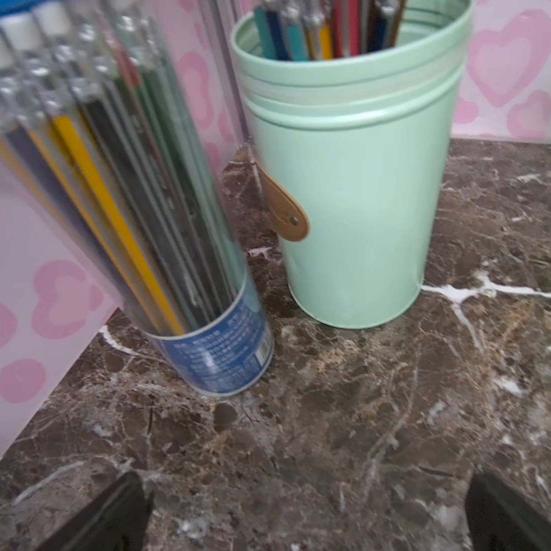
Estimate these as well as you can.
State the lateral offset of the mint pen cup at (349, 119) with respect to the gripper tips. Report lengths in m. Use a full sentence.
Measured sideways from the fingers, the position of the mint pen cup is 0.015 m to the right.
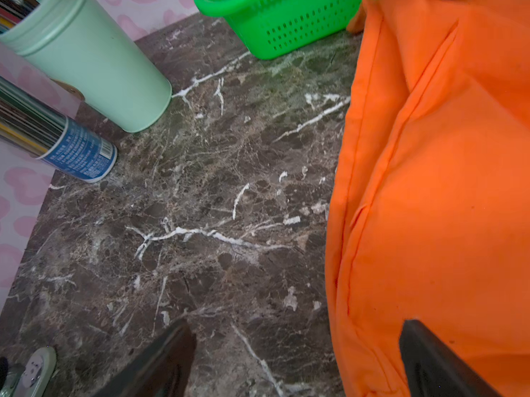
State the lateral offset of the mint pen cup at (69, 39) with respect to the gripper tips. Report lengths in m. Use a full sentence.
Measured sideways from the fingers, the position of the mint pen cup is 0.254 m to the left.
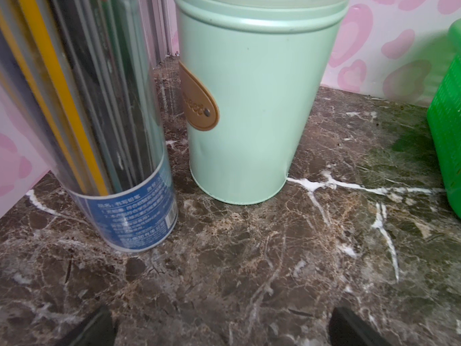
State the lateral offset of the mint pen cup with respect to the gripper tips. Report lengths in m. Use a full sentence.
Measured sideways from the fingers, the position of the mint pen cup is 0.015 m to the right.
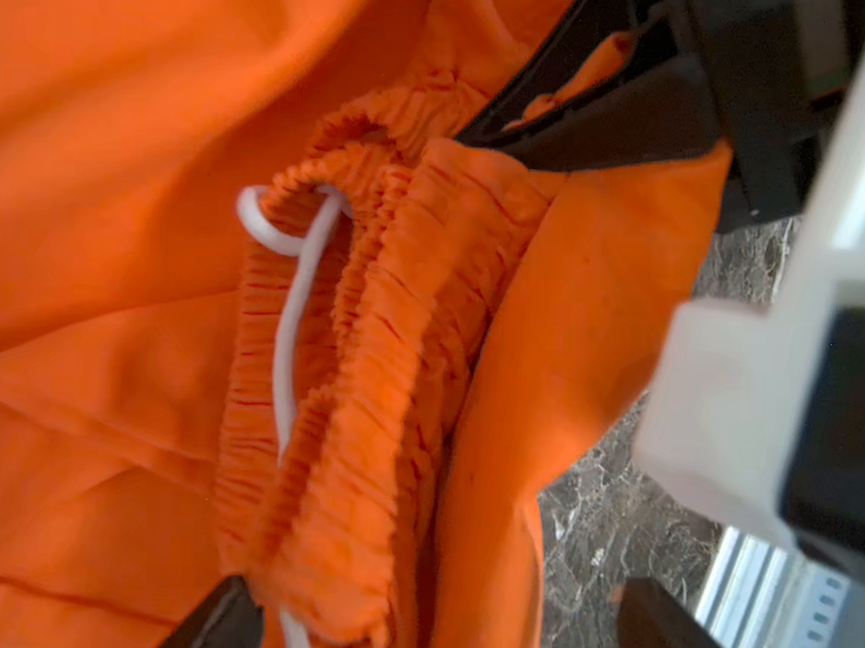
State the lateral offset of the white drawstring with respect to the gripper tips. Report lengths in m. Use a full sentence.
Measured sideways from the fingers, the position of the white drawstring is 0.039 m to the left.
